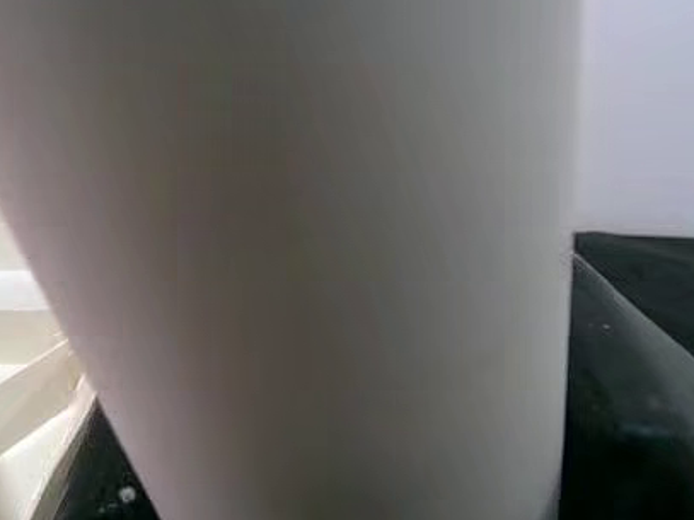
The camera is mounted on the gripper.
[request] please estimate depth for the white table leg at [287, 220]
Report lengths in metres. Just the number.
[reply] 0.048
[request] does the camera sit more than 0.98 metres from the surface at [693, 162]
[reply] No.
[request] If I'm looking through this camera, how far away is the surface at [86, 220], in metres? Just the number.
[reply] 0.049
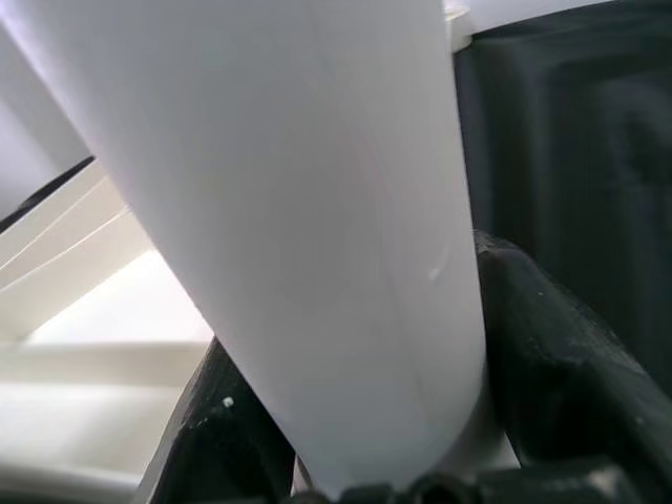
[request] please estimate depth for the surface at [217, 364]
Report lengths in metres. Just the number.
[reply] 0.064
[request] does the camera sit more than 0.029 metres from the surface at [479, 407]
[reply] Yes.
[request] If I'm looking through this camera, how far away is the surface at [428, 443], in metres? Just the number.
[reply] 0.060
